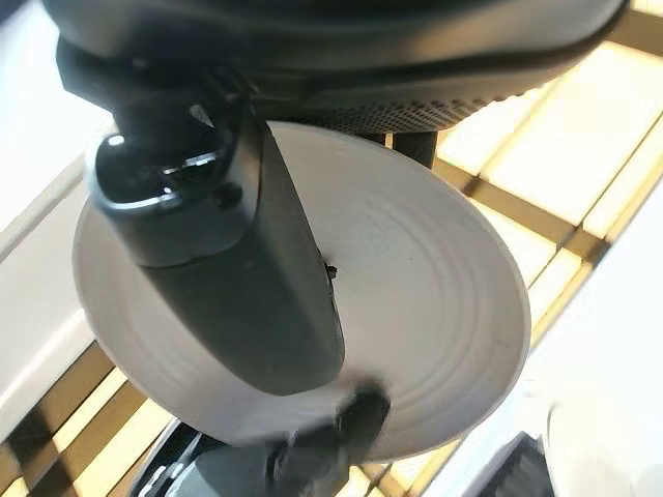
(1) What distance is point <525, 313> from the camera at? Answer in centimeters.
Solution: Maybe 12.5 centimeters.
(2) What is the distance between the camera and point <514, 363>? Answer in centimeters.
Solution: It's 13.6 centimeters away.
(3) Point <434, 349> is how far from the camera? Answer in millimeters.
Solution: Its depth is about 158 millimeters.
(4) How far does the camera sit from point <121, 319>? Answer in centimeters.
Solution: About 14.7 centimeters.
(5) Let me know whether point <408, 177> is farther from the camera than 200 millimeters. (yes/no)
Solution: no
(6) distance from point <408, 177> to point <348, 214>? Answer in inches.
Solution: Around 1.3 inches.
